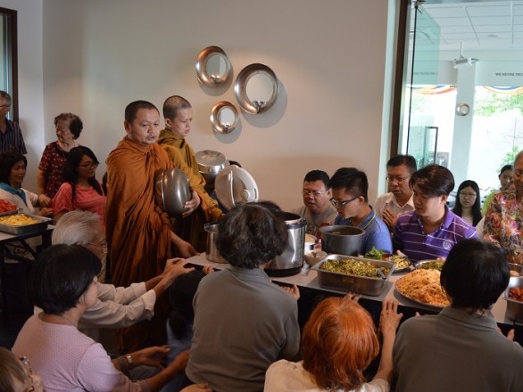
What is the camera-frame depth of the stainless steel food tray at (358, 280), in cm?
180.0
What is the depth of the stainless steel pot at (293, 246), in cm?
195.7
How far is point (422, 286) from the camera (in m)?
1.739
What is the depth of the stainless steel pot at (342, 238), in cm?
209.6
